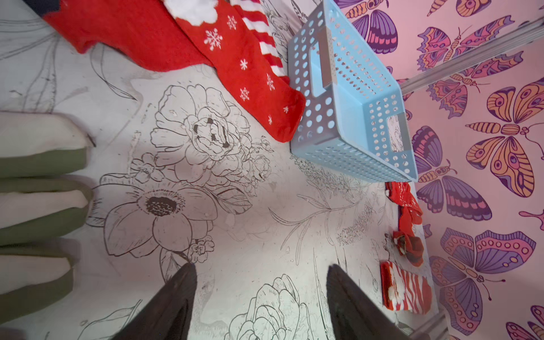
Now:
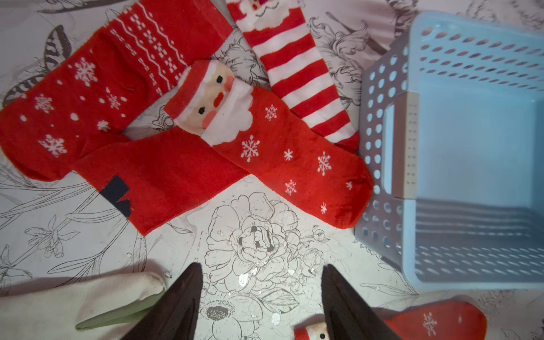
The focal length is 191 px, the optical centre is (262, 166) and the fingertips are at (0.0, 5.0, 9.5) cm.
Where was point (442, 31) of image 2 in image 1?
[333, 16]
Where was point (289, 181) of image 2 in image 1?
[243, 88]
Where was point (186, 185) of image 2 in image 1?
[139, 40]
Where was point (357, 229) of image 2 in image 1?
[293, 142]
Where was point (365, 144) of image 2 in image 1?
[295, 80]
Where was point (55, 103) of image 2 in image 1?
out of view
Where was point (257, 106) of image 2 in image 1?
[222, 10]
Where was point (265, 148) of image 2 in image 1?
[226, 47]
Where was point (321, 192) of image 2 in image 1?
[268, 105]
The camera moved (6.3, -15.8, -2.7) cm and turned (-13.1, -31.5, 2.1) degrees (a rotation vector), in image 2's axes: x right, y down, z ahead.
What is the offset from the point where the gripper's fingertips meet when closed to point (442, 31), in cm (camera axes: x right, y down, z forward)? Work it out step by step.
In image 1: (333, 16)
Lens distortion: small
With the camera's turn undone = (333, 16) rotated by (13.1, 31.5, -2.1) degrees = (567, -230)
Shift in y = -230 - 31 = -261 px
Pixels from centre = -230 - 166 = -396 px
Depth = (focal length × move down - pixels from centre × move ahead) / shift = (191 × (-15.8) - (-396) × (-2.7)) / (-261) = (-3017.8 - 1069.2) / (-261) = -4087 / (-261) = 15.7 cm
Right of the camera ≈ 14.8 cm
Down from the camera ≈ -10.5 cm
Offset = (right, down, depth) - fingertips = (14.8, -10.5, 15.7) - (0.0, 5.0, 9.5) = (14.8, -15.5, 6.2) cm
Between the fingers? no
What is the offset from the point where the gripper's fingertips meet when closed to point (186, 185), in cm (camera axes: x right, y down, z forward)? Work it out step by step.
In image 1: (139, 40)
Lens distortion: small
With the camera's turn undone = (139, 40) rotated by (13.1, 31.5, -2.1) degrees = (244, 2)
Shift in y = 2 - 185 = -183 px
Pixels from centre = 2 - 166 = -164 px
Depth = (focal length × move down - pixels from centre × move ahead) / shift = (191 × (-15.8) - (-164) × (-2.7)) / (-183) = (-3017.8 - 442.8) / (-183) = -3460.6 / (-183) = 18.9 cm
Right of the camera ≈ -7.6 cm
Down from the camera ≈ 1.7 cm
Offset = (right, down, depth) - fingertips = (-7.6, 1.7, 18.9) - (0.0, 5.0, 9.5) = (-7.6, -3.3, 9.4) cm
Between the fingers? no
